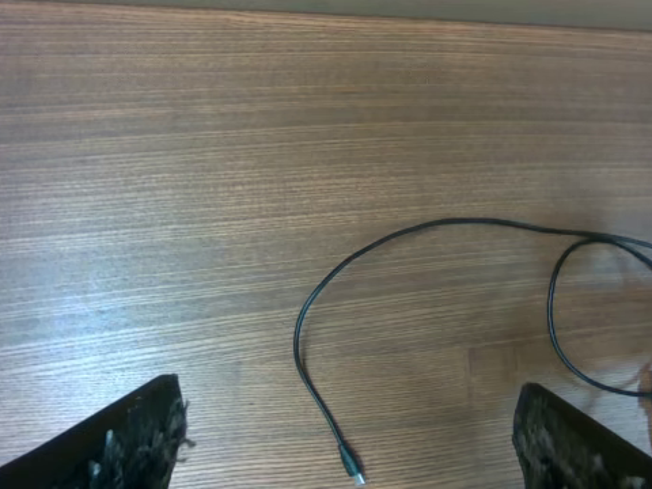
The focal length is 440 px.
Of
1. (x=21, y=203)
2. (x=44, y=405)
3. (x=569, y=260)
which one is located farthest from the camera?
(x=569, y=260)

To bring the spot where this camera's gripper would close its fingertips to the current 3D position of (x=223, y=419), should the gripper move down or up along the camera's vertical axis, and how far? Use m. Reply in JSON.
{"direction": "down", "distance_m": 0.082}

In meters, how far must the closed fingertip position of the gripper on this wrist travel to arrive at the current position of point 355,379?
0.223

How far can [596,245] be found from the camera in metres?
0.347

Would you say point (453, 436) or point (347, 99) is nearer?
point (453, 436)

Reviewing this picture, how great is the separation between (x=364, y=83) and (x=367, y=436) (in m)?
0.273

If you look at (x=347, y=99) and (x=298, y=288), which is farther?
(x=347, y=99)

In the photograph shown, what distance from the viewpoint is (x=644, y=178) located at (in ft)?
1.199

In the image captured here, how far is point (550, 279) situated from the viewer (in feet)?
1.106

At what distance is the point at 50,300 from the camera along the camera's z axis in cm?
30.7

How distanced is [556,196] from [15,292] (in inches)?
16.10

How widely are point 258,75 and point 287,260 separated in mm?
153

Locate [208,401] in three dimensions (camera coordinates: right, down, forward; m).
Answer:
(-0.078, 0.105, 0.299)

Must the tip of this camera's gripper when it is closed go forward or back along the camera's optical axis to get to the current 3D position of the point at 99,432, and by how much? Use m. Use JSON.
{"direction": "back", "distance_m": 0.026}

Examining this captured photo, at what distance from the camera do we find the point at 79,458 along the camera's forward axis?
63mm

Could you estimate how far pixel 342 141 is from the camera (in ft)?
1.150

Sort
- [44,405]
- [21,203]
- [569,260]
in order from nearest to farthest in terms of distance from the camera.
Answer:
[44,405] → [21,203] → [569,260]

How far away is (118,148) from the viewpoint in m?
0.336

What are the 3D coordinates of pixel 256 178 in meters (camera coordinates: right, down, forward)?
(-0.052, -0.050, 0.338)

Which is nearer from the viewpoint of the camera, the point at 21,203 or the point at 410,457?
the point at 410,457

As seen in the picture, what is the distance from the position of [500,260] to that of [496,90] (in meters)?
0.151

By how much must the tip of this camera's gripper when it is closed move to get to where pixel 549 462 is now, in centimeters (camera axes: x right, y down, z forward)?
(3.6, 0.6, -1.7)

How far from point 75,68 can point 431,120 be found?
28.1 cm

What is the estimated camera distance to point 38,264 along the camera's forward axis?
0.312 m

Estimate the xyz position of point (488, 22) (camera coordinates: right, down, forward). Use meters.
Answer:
(0.148, -0.202, 0.390)

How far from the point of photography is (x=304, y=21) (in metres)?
0.373

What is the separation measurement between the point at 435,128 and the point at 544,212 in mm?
113
